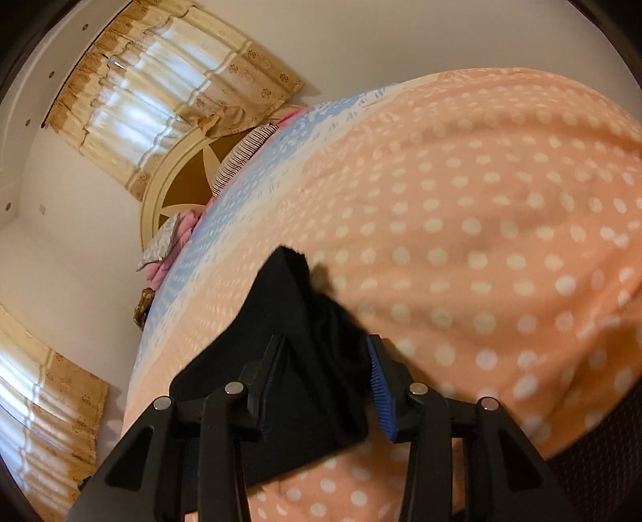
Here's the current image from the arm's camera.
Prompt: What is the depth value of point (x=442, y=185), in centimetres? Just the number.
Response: 13.1

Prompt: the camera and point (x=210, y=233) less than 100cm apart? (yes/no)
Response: yes

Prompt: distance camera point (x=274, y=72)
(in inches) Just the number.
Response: 50.7

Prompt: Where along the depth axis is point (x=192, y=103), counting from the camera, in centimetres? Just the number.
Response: 127.1

